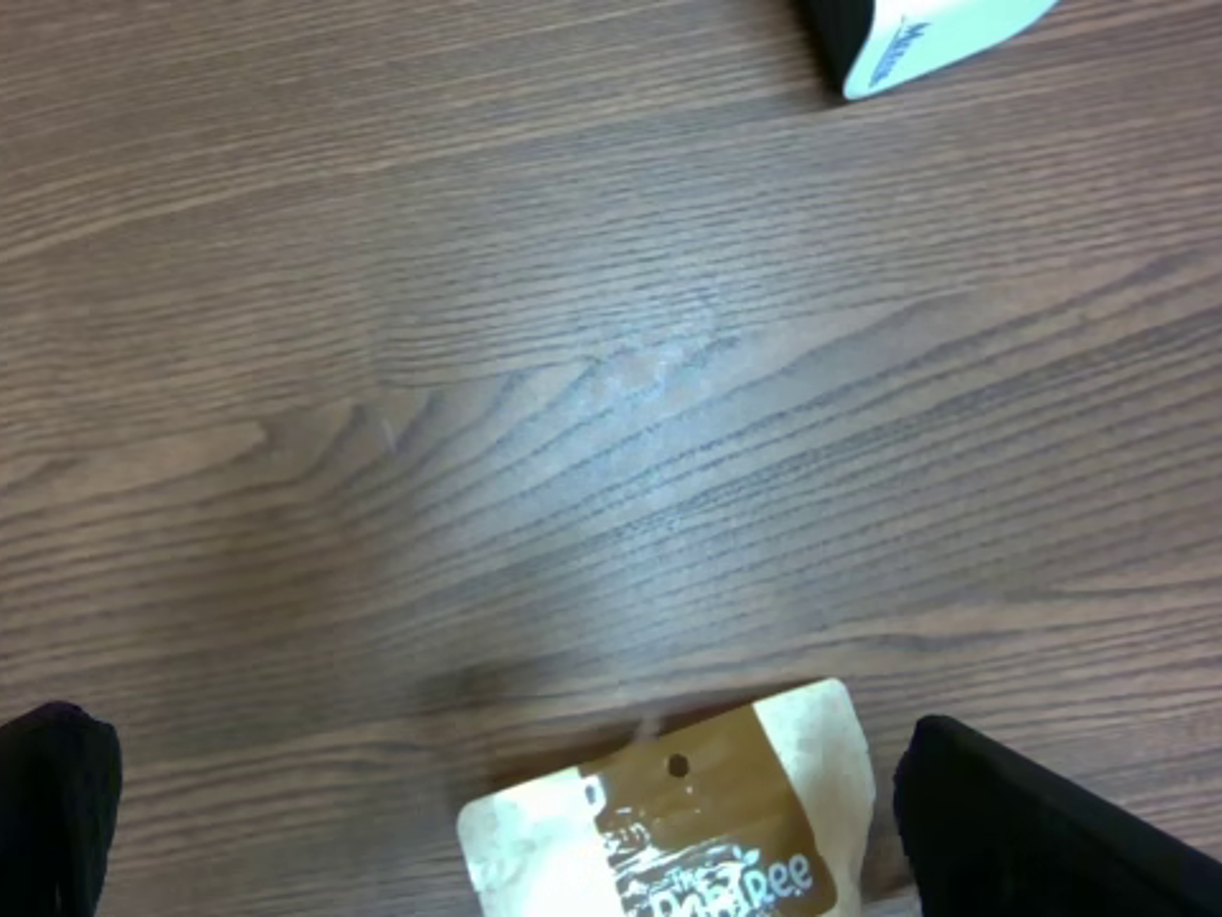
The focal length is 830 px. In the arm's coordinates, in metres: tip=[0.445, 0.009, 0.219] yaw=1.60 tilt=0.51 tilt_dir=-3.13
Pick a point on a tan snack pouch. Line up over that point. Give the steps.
Tan snack pouch: at (709, 826)
Spot straight below the gripper: (490, 581)
Gap right in the picture ≈ 0.073 m
Gap up in the picture ≈ -0.076 m
Picture right, in the arm's axes = (cos(yaw), sin(yaw)) = (cos(1.60), sin(1.60)) = (-0.029, 1.000)
Picture up, in the arm's axes = (-sin(yaw), cos(yaw)) = (-1.000, -0.029)
Move = gap right × picture right + gap up × picture up = 0.073 × (-0.029, 1.000) + (-0.076) × (-1.000, -0.029) = (0.074, 0.075) m
Goal = tip + move = (0.445, 0.009) + (0.074, 0.075) = (0.519, 0.084) m
Length of the move = √(0.074² + 0.075²) = 0.105 m
Lined up already (within 0.02 m)? 0.105 ≥ 0.02, so no
